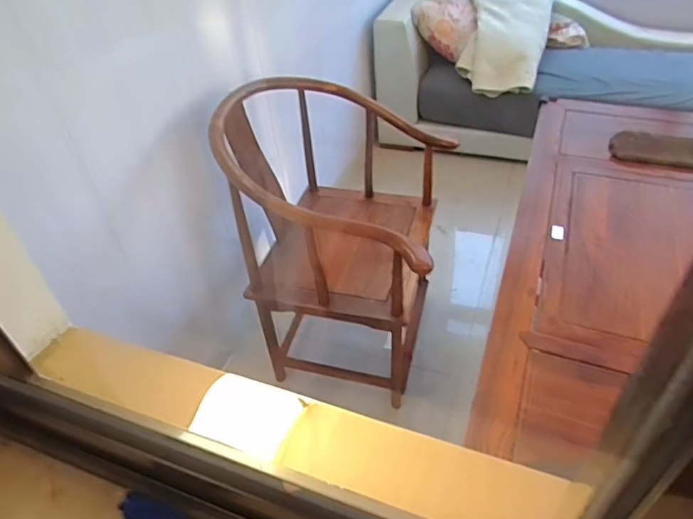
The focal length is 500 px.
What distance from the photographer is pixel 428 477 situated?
1.556ft

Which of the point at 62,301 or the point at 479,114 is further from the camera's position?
the point at 479,114

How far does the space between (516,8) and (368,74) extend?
77.0cm

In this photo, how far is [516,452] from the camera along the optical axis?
2.395 ft

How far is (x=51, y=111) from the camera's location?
94.4 cm

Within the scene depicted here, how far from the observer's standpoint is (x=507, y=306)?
938 millimetres

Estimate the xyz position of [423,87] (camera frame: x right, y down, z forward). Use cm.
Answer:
(34.7, -77.3, 224.8)

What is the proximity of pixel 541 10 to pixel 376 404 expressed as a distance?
1919 mm

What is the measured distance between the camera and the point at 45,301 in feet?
1.91

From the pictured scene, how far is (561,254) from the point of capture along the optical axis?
3.345 feet

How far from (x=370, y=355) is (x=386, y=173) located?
89.6cm

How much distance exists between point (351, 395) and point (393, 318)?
40.5 cm

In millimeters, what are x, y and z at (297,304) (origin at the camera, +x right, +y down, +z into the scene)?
(-130, 120, 1329)

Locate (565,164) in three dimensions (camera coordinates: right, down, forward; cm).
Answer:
(55.5, -24.1, 126.7)

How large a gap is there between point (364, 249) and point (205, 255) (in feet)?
1.62

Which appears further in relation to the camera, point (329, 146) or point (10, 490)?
point (329, 146)

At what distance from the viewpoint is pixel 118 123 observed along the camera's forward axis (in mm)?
1089

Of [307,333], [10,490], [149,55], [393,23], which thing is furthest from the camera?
[393,23]

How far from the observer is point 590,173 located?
122.1 centimetres

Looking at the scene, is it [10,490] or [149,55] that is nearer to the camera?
[10,490]

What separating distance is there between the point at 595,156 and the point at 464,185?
104.5cm

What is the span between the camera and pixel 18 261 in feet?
1.78

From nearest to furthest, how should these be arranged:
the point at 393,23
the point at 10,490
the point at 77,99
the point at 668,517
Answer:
1. the point at 668,517
2. the point at 10,490
3. the point at 77,99
4. the point at 393,23
